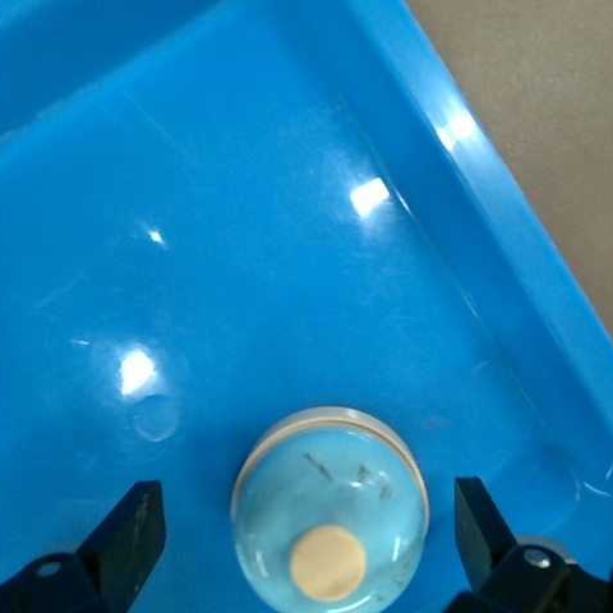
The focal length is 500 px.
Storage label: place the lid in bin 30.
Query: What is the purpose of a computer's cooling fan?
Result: It moves air through the computer to keep its components from overheating.
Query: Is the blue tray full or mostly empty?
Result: The blue tray is mostly empty.
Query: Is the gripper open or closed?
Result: It is open.
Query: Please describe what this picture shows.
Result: A round, light blue object with a cream rim and a cream circular piece lies in a shiny blue tray, between two black gripper fingers.
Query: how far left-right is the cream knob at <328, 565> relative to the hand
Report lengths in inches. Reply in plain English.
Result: Estimate: 0.3 in to the right.
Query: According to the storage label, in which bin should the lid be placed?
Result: Bin 30
